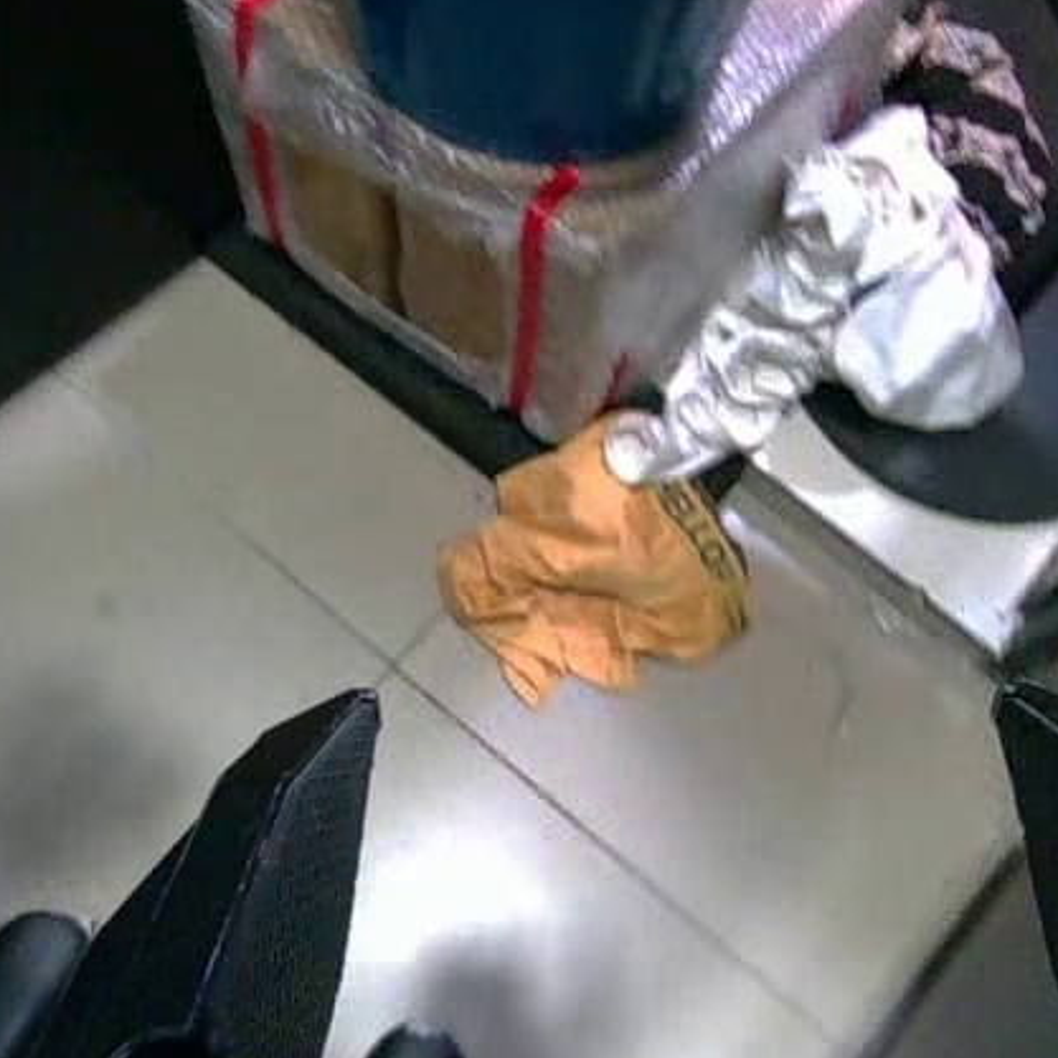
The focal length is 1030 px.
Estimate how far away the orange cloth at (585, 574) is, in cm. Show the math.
True size ≈ 19.8 cm
Endpoints: (474, 636), (712, 505)
Size in the image = √((712 − 474)² + (636 − 505)²) = 272 px
Depth = focal length × true size / size in the image = 1030 × 19.8 / 272 = 75.0 cm
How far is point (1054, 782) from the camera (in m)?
0.098
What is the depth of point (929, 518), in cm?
78.5
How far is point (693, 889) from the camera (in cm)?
71.2
